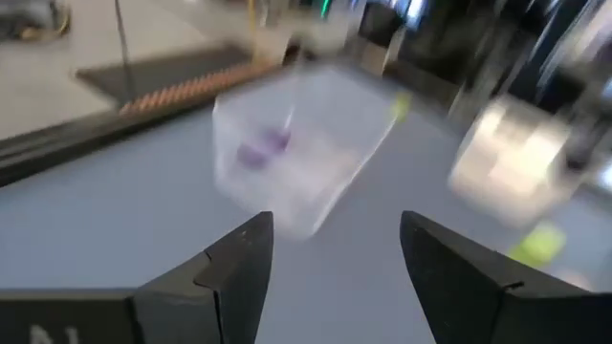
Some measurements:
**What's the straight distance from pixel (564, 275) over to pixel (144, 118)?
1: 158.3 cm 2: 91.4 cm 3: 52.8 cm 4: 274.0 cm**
3

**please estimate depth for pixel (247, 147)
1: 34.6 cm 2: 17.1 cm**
1

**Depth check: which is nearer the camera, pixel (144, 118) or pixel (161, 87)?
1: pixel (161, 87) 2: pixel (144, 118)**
2

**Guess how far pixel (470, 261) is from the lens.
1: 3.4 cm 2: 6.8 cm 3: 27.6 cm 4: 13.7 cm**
2

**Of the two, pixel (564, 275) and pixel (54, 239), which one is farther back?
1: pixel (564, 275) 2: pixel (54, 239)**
1

